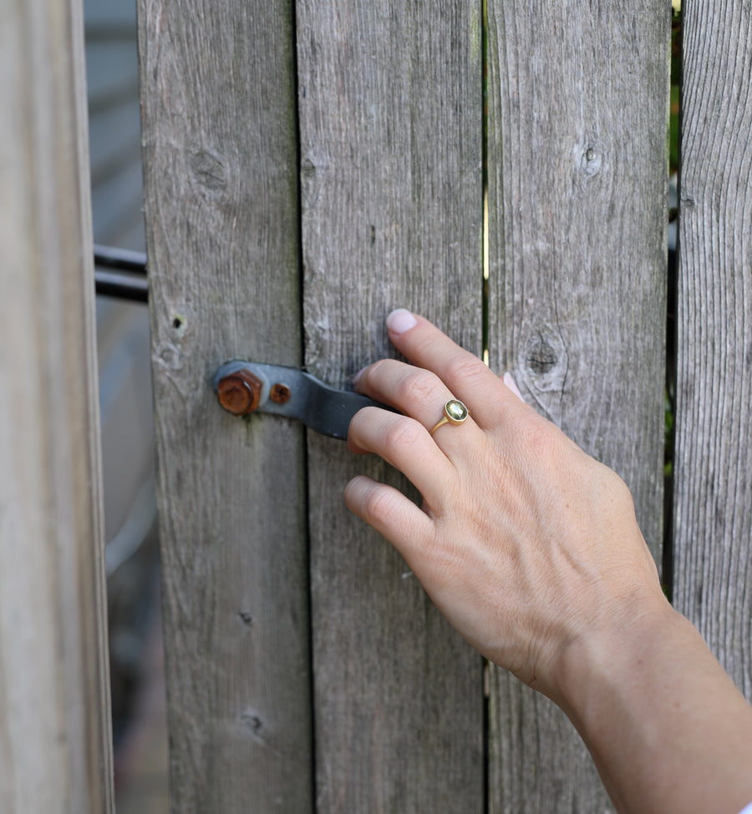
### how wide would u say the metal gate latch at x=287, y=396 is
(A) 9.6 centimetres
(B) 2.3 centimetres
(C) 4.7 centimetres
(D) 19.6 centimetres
B

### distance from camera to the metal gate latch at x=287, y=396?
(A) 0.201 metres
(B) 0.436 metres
B

